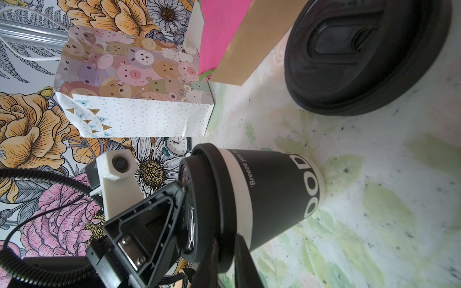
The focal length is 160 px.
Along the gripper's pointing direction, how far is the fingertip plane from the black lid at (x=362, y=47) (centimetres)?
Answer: Approx. 4.8 centimetres
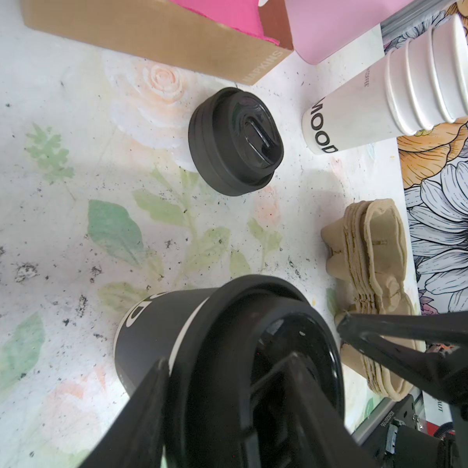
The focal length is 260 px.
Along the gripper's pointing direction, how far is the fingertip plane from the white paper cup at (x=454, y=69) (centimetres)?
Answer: Approx. 19.5 centimetres
